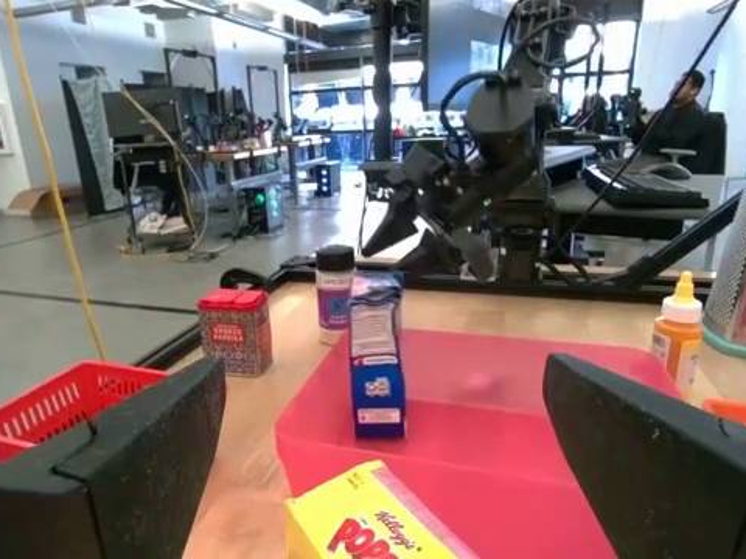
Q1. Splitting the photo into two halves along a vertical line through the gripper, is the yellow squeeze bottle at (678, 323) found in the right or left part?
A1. Right

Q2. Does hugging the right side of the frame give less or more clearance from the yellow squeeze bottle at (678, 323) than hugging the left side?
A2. Less

